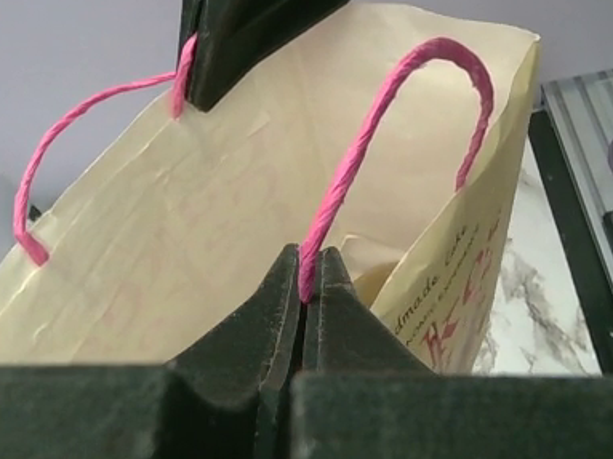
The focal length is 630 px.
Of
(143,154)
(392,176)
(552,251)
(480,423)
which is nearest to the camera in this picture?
(480,423)

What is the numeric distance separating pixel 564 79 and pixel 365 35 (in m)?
0.60

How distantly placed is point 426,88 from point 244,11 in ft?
0.29

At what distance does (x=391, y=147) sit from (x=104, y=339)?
156 millimetres

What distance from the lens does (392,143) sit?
0.30 meters

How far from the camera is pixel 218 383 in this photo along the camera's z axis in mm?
74

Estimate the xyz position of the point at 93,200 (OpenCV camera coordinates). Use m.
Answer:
(-0.082, -0.011, 0.246)

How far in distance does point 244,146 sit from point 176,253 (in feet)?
0.19

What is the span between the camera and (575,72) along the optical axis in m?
0.76

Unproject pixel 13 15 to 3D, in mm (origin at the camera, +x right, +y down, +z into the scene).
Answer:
(-322, -236, 687)

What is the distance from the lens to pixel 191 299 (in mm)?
303

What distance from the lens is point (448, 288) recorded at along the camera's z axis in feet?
0.69

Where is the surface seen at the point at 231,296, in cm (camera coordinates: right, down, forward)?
(-3.8, 3.4, 32.7)

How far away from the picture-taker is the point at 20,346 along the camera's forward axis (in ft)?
0.76

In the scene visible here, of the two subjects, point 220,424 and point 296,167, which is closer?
point 220,424

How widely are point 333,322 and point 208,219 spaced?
0.674 ft

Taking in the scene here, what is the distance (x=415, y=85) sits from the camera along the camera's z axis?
269mm

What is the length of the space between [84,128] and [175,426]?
86.0 centimetres

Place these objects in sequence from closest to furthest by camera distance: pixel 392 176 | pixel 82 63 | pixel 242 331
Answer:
1. pixel 242 331
2. pixel 392 176
3. pixel 82 63

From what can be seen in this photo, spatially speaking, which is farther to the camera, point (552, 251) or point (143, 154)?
point (552, 251)

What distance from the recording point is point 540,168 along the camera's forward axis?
72.1cm

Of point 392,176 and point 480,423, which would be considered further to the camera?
point 392,176

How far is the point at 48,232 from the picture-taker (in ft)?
0.77
